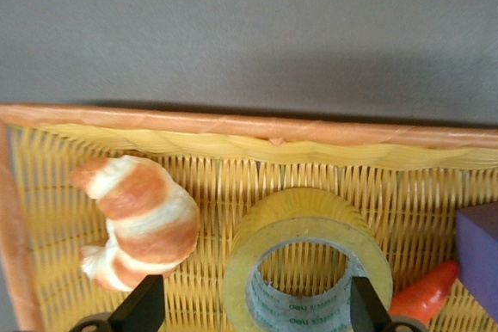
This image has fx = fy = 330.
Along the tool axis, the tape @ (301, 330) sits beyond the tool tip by 7.2cm.
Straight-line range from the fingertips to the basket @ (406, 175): 14.2cm.
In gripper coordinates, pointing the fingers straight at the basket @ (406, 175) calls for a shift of 10.3cm right and 5.2cm up.
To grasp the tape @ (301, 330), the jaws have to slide right.
